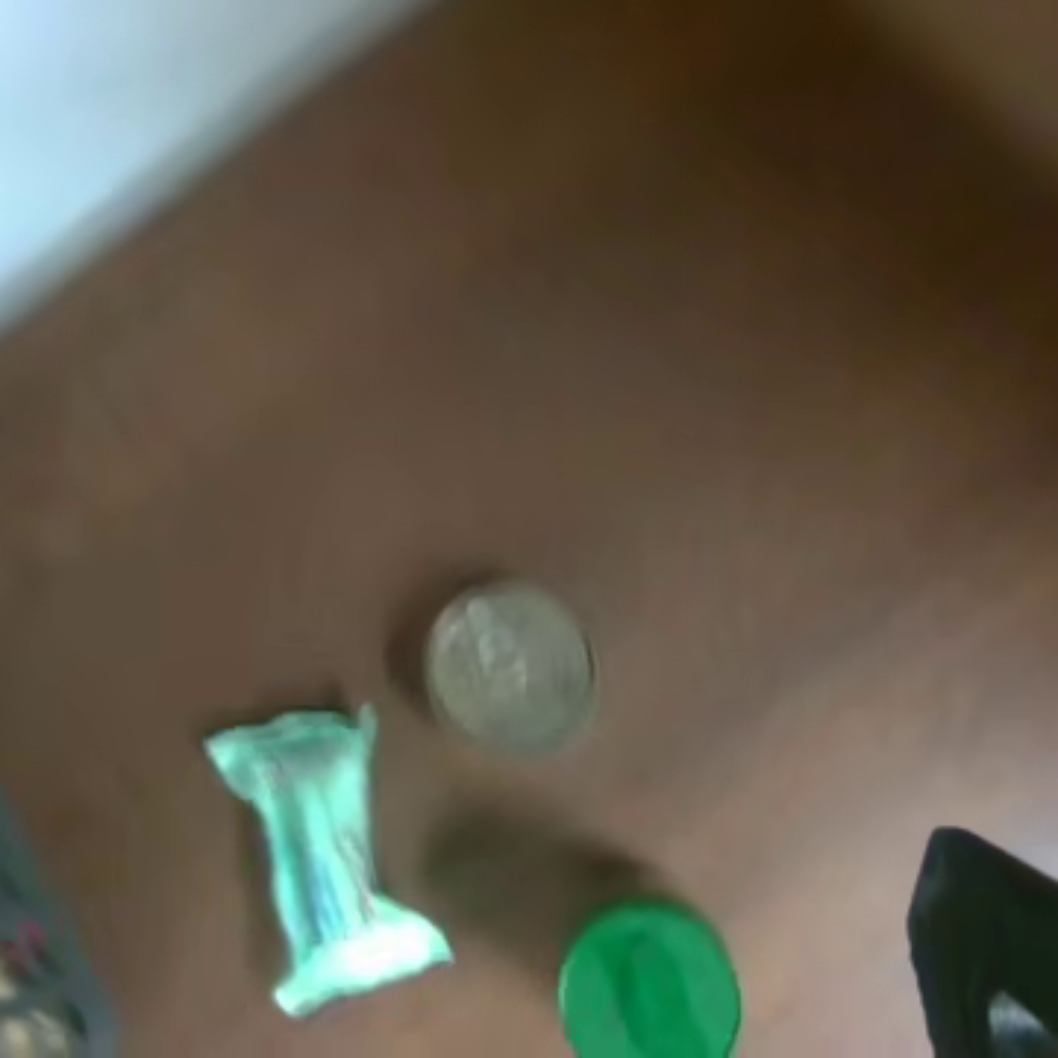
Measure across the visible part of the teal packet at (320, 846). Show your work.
Real size ≈ 12.3 cm
Endpoints: (278, 717), (366, 988)
Size in the image = √((366 − 278)² + (988 − 717)²) = 285 px
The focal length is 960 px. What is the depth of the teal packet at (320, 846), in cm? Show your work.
Depth = focal length × real size / size in the image = 960 × 12.3 / 285 = 41.4 cm
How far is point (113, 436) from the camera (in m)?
0.511
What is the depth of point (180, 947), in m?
0.453
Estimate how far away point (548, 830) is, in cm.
43.7
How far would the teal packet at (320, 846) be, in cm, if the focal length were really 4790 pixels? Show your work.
Depth = focal length × real size / size in the image = 4790 × 12.3 / 285 = 206.7 cm
